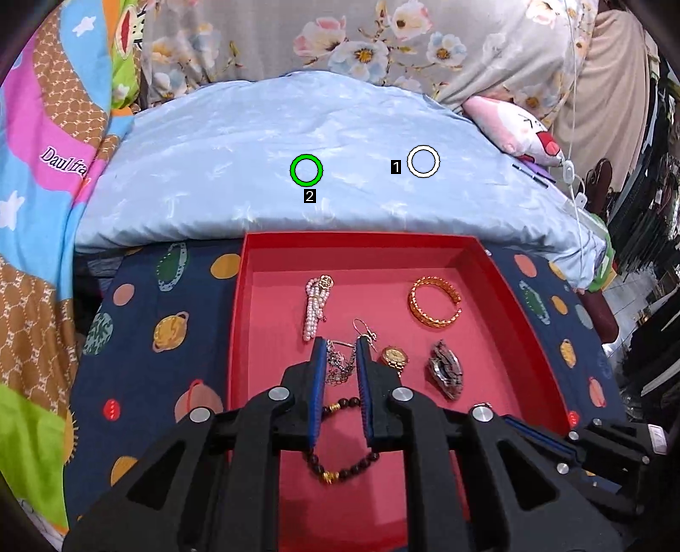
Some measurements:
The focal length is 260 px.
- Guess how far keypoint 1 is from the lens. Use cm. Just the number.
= 42.6
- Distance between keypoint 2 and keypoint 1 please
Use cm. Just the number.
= 23.0
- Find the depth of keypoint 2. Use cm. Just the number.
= 32.6
